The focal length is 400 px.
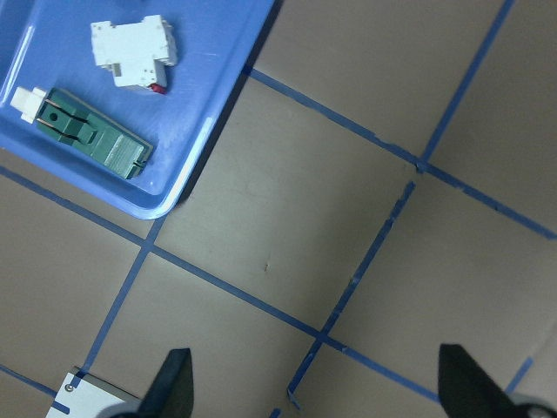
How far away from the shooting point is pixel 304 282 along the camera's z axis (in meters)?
0.49

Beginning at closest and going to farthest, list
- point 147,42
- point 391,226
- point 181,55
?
point 147,42 < point 181,55 < point 391,226

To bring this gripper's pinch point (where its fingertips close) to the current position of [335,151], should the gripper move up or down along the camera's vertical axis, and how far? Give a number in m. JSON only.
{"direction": "up", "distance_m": 0.123}

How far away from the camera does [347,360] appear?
501 millimetres

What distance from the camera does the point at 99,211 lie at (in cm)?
47.6

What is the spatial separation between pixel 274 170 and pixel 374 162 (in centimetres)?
11.5

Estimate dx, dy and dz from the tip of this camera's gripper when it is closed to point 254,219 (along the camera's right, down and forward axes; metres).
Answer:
(-0.045, -0.045, 0.314)

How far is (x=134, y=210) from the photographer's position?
0.45m

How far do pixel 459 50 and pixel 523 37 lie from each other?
71 mm

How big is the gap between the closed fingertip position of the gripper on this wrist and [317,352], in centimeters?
36.1

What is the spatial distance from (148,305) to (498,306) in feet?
1.40

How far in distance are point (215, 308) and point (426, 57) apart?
0.38 meters

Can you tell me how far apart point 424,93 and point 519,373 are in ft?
1.20

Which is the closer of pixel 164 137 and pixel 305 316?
pixel 164 137

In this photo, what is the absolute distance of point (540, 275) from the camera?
47.9cm

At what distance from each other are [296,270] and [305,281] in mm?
18

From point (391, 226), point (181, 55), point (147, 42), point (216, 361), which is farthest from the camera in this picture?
point (216, 361)

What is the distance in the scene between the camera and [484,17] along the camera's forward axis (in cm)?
43.4

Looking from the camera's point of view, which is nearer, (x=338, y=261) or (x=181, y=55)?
(x=181, y=55)

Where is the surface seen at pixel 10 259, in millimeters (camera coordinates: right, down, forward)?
(-331, 62, 488)

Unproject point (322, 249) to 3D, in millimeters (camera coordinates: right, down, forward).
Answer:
(48, 49, 479)

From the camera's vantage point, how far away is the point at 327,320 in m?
0.49

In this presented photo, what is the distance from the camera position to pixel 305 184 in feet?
1.53

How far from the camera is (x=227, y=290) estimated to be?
0.49m

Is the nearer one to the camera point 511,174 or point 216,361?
point 511,174

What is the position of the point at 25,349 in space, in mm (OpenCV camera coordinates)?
(-324, 179, 506)

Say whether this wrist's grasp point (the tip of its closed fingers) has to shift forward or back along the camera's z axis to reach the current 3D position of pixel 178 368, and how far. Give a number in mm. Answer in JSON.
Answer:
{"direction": "back", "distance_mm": 31}
